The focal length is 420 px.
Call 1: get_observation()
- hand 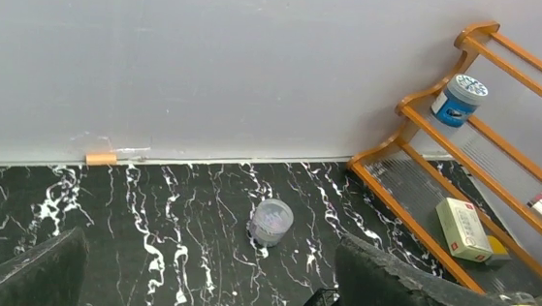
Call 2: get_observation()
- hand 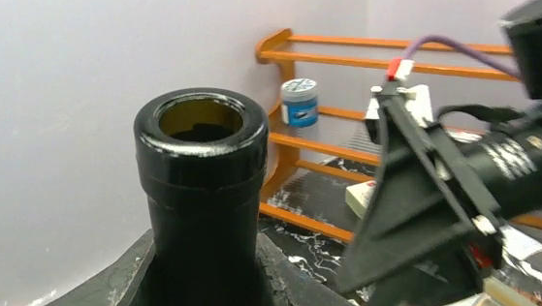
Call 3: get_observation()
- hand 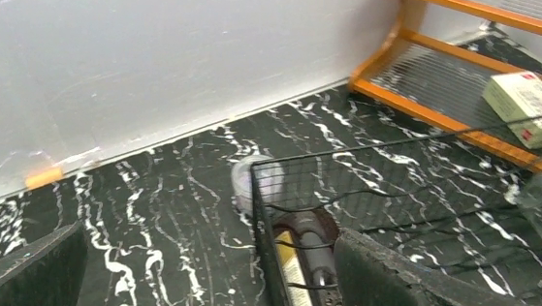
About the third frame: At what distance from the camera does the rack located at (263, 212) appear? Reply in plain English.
Looking through the camera, the rack located at (263, 212) is about 37.2 cm away.
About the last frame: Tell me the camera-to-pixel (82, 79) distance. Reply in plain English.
In camera coordinates, pixel (82, 79) has a depth of 51.6 cm.
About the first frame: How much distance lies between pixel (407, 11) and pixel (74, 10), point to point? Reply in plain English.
The 3D distance between pixel (407, 11) and pixel (74, 10) comes to 49.5 cm.
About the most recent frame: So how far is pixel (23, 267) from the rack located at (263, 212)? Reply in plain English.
Taking depth into account, pixel (23, 267) and the rack located at (263, 212) are 28.5 cm apart.
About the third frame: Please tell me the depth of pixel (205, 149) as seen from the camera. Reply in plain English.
From the lens, pixel (205, 149) is about 59.6 cm away.
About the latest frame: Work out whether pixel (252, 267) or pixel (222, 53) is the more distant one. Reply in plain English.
Measured from the camera, the farther of pixel (252, 267) and pixel (222, 53) is pixel (222, 53).
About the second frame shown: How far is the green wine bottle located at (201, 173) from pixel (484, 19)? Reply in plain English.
The Euclidean distance from the green wine bottle located at (201, 173) to pixel (484, 19) measures 75.0 cm.
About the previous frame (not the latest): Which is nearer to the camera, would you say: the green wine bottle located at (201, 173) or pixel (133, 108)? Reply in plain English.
Of the green wine bottle located at (201, 173) and pixel (133, 108), the one in front from the camera's view is the green wine bottle located at (201, 173).
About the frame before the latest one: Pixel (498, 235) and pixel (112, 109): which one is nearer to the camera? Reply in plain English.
Of pixel (498, 235) and pixel (112, 109), nearest the camera position is pixel (498, 235).
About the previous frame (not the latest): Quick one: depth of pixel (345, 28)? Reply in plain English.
In camera coordinates, pixel (345, 28) has a depth of 88.0 cm.
